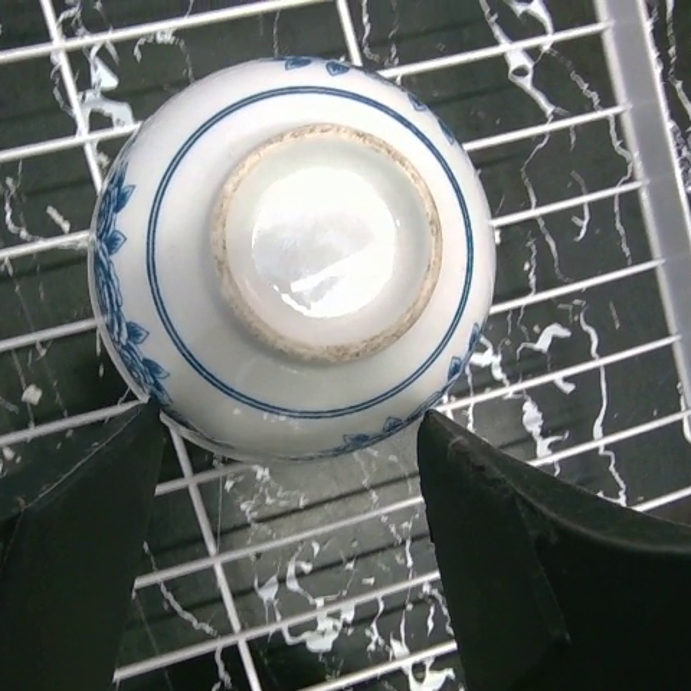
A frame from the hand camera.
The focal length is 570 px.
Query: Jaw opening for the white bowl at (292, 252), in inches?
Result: About 3.6 in, judging by the image.
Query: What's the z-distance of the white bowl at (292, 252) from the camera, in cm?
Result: Approximately 11.3 cm.
